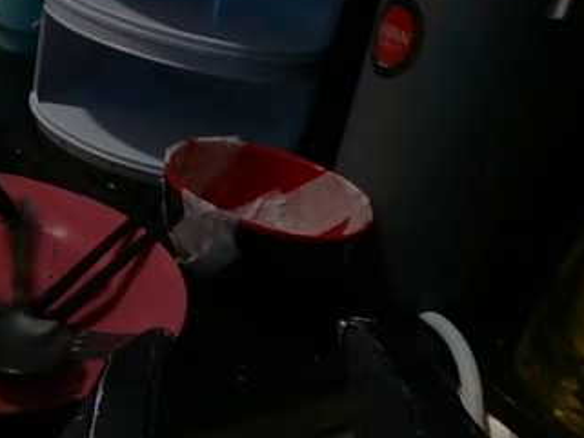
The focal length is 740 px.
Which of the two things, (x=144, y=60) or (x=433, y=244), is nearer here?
(x=433, y=244)

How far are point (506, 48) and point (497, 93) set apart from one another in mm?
27

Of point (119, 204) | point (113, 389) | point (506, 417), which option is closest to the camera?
point (113, 389)

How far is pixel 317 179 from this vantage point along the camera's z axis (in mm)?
504

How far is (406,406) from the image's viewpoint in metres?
0.088

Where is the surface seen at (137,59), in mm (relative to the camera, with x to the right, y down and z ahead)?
(-124, -129, 575)

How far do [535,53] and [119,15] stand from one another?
289mm

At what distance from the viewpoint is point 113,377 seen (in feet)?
0.296

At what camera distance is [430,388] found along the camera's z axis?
3.59 inches

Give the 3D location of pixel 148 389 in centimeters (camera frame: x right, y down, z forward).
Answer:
(-1.8, 2.1, 8.8)

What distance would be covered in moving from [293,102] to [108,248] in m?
0.236

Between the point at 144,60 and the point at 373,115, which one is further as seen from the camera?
the point at 144,60

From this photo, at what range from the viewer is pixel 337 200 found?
19.39 inches

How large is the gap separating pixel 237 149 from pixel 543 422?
25.6 cm

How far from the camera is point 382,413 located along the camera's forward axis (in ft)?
0.312

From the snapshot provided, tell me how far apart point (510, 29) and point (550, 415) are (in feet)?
0.744

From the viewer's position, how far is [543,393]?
1.518 ft

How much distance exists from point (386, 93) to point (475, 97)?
5.6cm

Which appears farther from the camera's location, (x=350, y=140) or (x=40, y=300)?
(x=350, y=140)

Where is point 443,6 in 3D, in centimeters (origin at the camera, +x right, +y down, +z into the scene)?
(8.5, -12.2, 43.4)

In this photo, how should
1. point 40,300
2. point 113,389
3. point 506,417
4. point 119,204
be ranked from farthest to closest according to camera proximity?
point 119,204 → point 506,417 → point 40,300 → point 113,389

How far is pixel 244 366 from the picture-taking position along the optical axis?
409mm

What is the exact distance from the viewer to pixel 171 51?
52.8 cm
